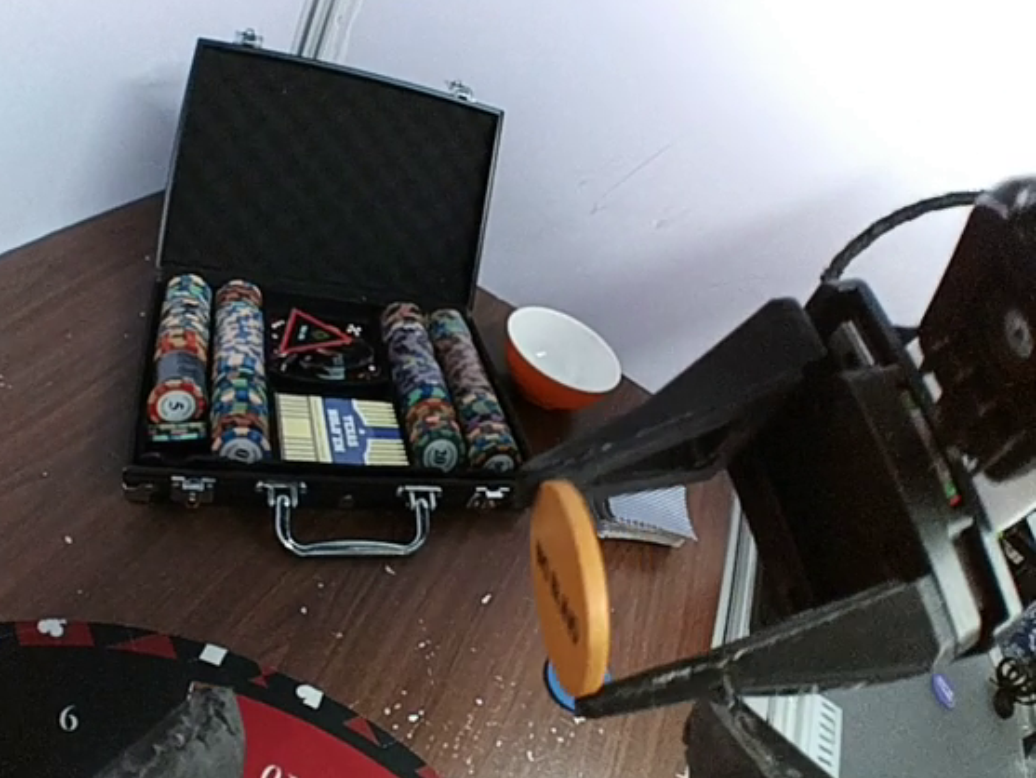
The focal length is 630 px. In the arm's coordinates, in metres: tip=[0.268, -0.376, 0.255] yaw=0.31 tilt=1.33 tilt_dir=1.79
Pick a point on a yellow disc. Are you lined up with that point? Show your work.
Yellow disc: at (566, 549)
Going straight down, the gripper lands: below the picture
Gap right in the picture ≈ 0.020 m
Gap up in the picture ≈ 0.039 m
Picture right, in the arm's axes = (cos(yaw), sin(yaw)) = (cos(0.31), sin(0.31)) = (0.952, 0.305)
Picture up, in the arm's axes = (-sin(yaw), cos(yaw)) = (-0.305, 0.952)
Move = gap right * picture right + gap up * picture up = 0.020 * (0.952, 0.305) + 0.039 * (-0.305, 0.952) = (0.007, 0.043) m
Target = tip + move = (0.268, -0.376) + (0.007, 0.043) = (0.275, -0.333) m
Distance to move = sqrt(0.007^2 + 0.043^2) = 0.044 m
Lined up (within 0.02 m)? 0.044 >= 0.02, so no
